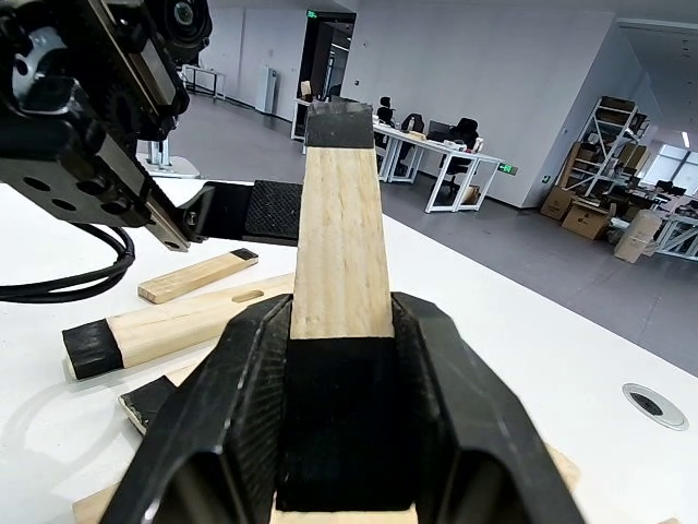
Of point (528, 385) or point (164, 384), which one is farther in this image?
point (528, 385)

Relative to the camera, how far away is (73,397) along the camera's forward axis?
0.653 feet

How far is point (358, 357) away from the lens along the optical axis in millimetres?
86

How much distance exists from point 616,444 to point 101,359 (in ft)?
1.279

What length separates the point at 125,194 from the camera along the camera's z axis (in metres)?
0.100

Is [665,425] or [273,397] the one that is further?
[665,425]

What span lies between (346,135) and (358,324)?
0.288 ft

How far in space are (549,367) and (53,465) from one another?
1.314ft

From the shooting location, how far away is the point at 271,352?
7.4cm

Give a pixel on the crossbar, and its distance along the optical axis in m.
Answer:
(339, 251), 0.107 m

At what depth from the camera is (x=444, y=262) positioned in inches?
20.97

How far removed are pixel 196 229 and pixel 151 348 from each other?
13.3cm

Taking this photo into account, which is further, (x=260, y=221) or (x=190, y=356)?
(x=190, y=356)

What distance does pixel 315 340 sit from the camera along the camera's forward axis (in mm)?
89

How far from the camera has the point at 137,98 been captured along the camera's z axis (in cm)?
11.5

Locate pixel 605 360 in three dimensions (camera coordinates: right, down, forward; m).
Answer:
(0.300, 0.088, 0.381)

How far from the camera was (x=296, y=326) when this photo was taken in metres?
0.091

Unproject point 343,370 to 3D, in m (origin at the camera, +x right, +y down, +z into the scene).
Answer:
(0.000, 0.022, 0.084)
